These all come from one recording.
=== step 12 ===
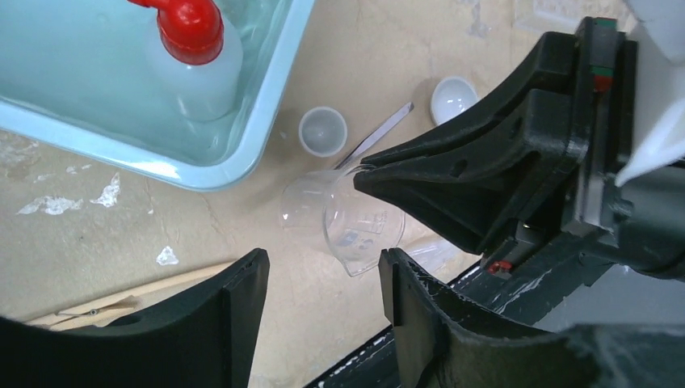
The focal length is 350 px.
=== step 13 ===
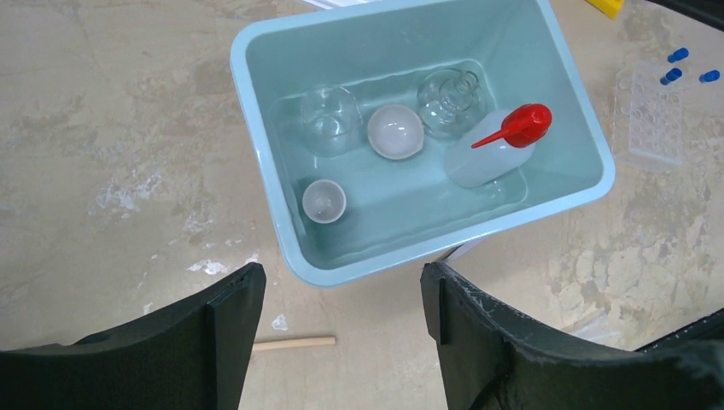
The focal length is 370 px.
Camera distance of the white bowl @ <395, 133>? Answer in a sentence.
In camera coordinates, the white bowl @ <395, 133> has a depth of 42.6 centimeters.

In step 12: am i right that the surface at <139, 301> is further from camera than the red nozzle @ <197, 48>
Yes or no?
Yes

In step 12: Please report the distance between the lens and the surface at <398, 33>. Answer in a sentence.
The photo places the surface at <398, 33> at a depth of 37.6 centimeters.

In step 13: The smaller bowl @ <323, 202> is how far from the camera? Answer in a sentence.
The range from the camera to the smaller bowl @ <323, 202> is 38.0 centimeters.

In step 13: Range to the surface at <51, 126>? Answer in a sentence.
The camera sees the surface at <51, 126> at a depth of 38.3 centimeters.

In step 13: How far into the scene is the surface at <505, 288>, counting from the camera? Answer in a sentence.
The surface at <505, 288> lies at roughly 43.4 centimeters from the camera.

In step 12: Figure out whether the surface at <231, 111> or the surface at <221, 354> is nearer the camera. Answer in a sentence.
The surface at <221, 354> and the surface at <231, 111> differ in depth, and the closer of them is the surface at <221, 354>.

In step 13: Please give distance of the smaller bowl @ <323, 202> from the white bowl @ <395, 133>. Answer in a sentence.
A straight line from the smaller bowl @ <323, 202> to the white bowl @ <395, 133> would be 12.2 centimeters long.

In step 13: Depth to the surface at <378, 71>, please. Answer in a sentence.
Measured from the camera, the surface at <378, 71> is 39.8 centimeters away.

